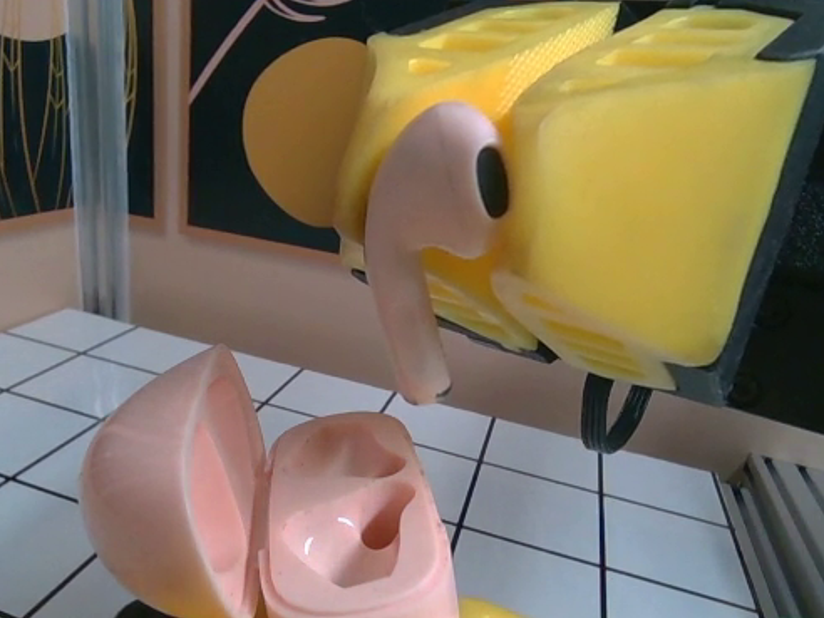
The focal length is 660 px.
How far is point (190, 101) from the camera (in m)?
0.694
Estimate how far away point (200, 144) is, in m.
0.709
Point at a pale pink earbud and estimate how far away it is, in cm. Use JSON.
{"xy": [437, 193], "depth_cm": 6.4}
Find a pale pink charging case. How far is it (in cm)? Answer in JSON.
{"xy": [188, 516], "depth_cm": 6.2}
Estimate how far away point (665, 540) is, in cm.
49.1
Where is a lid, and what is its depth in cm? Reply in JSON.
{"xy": [175, 466], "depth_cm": 6.4}
